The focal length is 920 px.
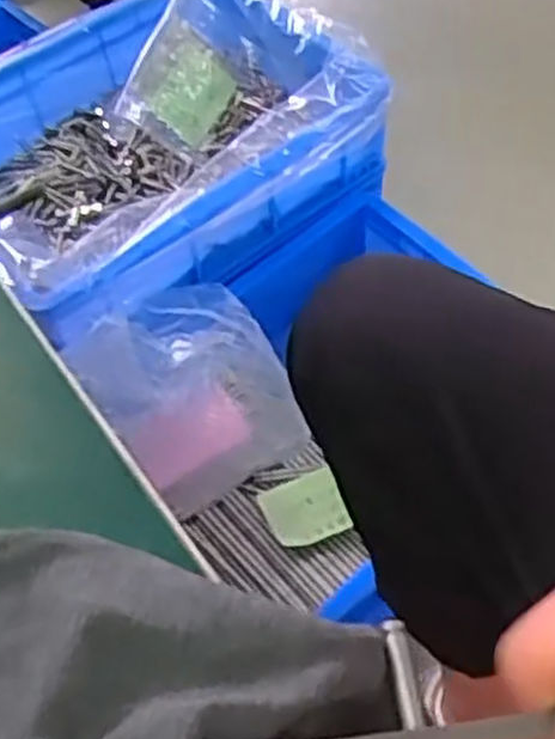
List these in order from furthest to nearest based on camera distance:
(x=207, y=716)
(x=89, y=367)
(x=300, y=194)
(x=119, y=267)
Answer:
(x=300, y=194) > (x=119, y=267) > (x=89, y=367) > (x=207, y=716)

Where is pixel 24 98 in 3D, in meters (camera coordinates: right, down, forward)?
(-0.242, -0.260, 0.888)

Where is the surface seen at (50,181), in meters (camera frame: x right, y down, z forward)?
(-0.219, -0.183, 0.900)

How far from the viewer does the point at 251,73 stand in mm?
947

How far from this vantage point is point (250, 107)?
90.2 centimetres

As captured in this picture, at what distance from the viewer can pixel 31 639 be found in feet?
0.561

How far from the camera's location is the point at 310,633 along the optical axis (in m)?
0.158

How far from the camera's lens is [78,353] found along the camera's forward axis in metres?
0.666

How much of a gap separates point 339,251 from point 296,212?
5.8 centimetres

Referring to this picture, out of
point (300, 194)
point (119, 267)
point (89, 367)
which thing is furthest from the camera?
point (300, 194)

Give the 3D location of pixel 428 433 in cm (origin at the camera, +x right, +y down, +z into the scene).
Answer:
(7.5, 3.2, 45.7)

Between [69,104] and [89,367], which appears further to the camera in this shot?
[69,104]

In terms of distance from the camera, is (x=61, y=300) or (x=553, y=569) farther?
(x=61, y=300)

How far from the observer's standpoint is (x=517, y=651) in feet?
0.546

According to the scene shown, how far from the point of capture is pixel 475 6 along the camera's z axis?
1.327 metres

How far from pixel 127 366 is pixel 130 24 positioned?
40.4 centimetres

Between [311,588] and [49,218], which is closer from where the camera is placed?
[311,588]

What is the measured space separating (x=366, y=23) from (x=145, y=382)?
91.8 centimetres

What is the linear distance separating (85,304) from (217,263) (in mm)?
144

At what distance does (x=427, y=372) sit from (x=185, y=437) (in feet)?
1.100

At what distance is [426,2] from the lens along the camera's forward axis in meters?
1.315

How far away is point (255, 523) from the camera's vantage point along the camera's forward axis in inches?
31.50

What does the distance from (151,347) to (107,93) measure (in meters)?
0.376
